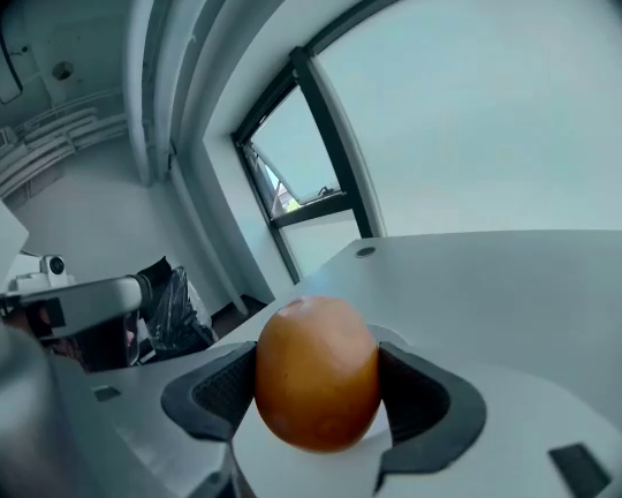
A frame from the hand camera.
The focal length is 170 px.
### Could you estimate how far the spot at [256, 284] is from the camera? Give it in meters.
1.79

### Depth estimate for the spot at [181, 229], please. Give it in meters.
1.83

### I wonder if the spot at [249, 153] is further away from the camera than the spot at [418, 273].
Yes

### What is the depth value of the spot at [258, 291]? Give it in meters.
1.86

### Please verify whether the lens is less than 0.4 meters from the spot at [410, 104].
No

